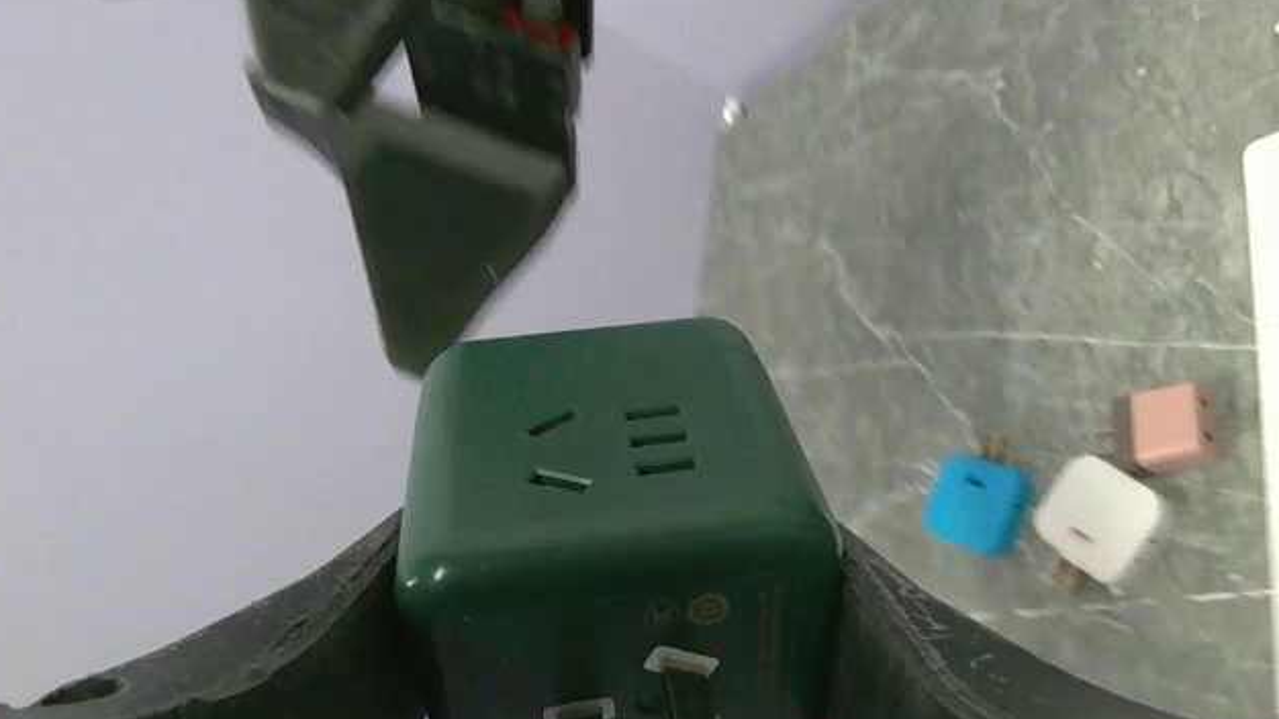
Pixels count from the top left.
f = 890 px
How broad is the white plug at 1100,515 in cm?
6.4

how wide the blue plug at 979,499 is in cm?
6.0

